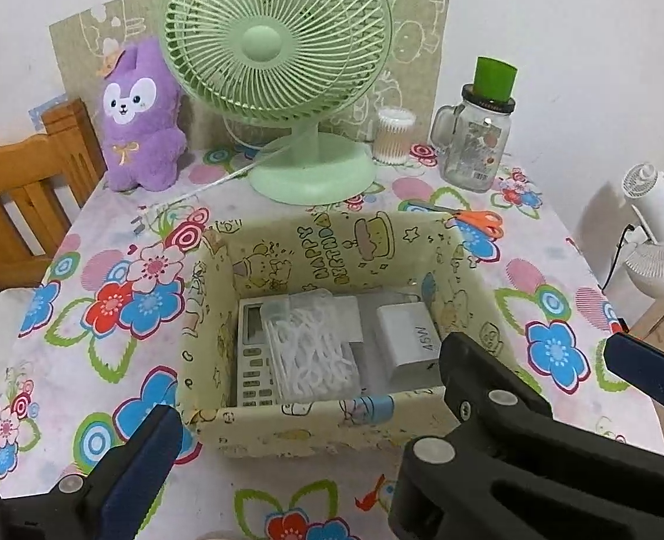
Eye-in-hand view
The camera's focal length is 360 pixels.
Input: Tell me how far into the scene the point at x=117, y=458 sits, measured from the camera. Give it in cm.
Output: 6.9
Input: Tell me the distance from the viewpoint to the point at x=290, y=81. Give it in cm.
Output: 29.2
Input: Checking: how far is the point at x=315, y=376 from my camera right now in cm?
Output: 23.4
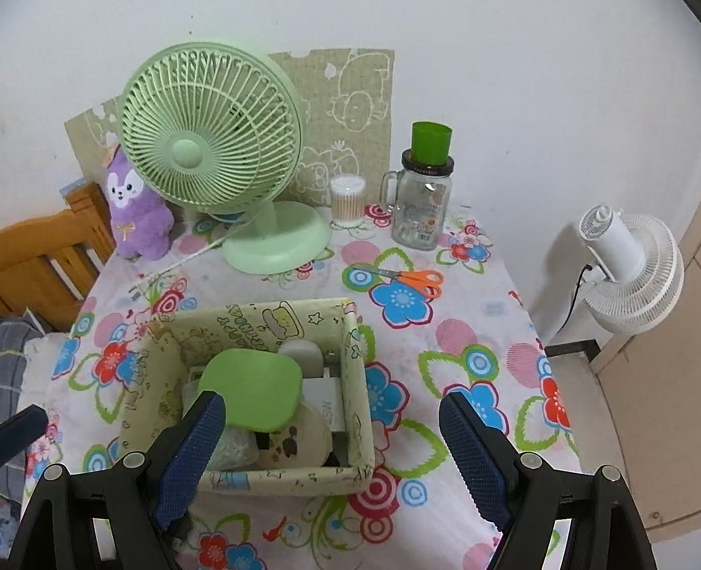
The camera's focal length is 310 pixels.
Input: Tell me how far into the scene the point at x=179, y=277 sits, measured from the camera. Give it in cm.
Output: 43.7
Input: Tell me the distance from the viewpoint to the point at x=422, y=279. Give it in cm.
Output: 42.5
Input: Checking: how far is the point at x=244, y=405 from my camera right now in cm?
Output: 23.0
